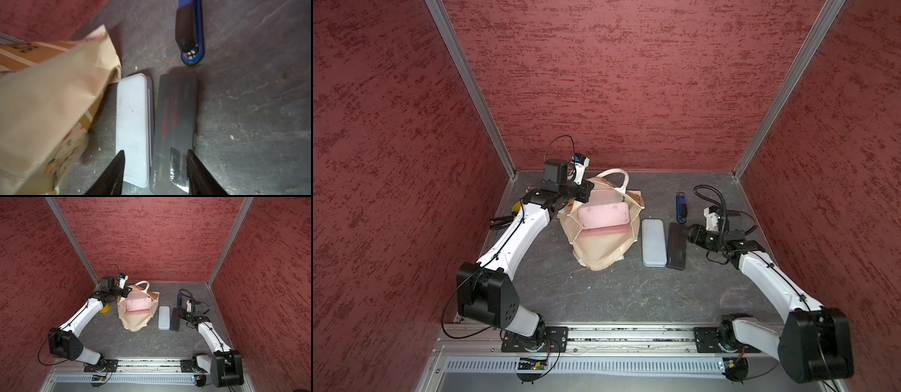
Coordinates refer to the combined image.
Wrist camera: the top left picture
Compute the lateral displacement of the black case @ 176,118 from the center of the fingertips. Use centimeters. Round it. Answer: 4 cm to the right
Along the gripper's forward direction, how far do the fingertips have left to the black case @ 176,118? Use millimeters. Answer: 86 mm
